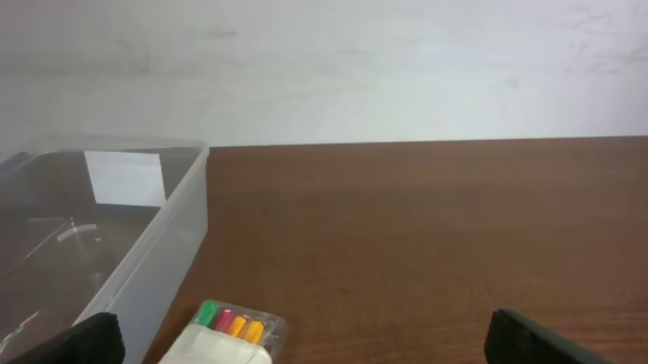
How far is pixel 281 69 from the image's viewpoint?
584 millimetres

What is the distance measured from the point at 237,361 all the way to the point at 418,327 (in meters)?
0.149

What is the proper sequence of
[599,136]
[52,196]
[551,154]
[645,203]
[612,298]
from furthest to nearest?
[599,136] > [551,154] > [645,203] > [52,196] > [612,298]

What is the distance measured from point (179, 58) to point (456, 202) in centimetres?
43.4

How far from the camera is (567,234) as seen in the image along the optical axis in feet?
1.426

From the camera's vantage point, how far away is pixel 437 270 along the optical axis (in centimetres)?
37.3

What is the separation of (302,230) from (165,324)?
172 millimetres

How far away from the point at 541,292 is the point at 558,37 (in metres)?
0.451

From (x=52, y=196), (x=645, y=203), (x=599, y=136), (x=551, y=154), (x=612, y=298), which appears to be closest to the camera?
(x=612, y=298)

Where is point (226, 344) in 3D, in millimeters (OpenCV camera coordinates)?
(-65, 108, 250)

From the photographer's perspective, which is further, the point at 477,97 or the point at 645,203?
the point at 477,97

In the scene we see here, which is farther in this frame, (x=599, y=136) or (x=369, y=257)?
(x=599, y=136)

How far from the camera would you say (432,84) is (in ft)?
2.051

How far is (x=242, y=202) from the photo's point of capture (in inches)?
18.62

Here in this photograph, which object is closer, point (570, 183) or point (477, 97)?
point (570, 183)

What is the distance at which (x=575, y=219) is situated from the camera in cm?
46.3

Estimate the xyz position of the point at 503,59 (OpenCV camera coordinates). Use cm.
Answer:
(28.2, -19.2, 62.2)

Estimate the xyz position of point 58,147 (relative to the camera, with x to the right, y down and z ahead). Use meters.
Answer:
(-0.272, -0.035, 0.382)

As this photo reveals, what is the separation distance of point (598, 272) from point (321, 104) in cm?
41.7

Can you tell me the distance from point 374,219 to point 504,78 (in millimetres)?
366

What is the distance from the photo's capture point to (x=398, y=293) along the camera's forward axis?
1.125 feet

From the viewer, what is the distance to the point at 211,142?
620mm

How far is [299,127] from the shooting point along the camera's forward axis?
0.628 m
